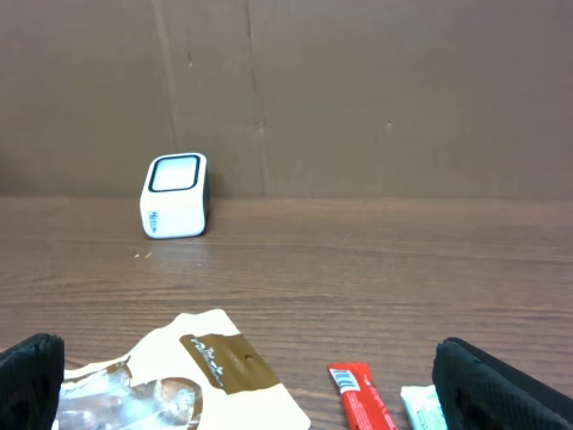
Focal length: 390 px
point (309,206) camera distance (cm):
61
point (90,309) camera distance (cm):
40
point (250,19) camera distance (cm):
54
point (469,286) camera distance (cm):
41
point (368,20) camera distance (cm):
51
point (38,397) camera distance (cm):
8
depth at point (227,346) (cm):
33
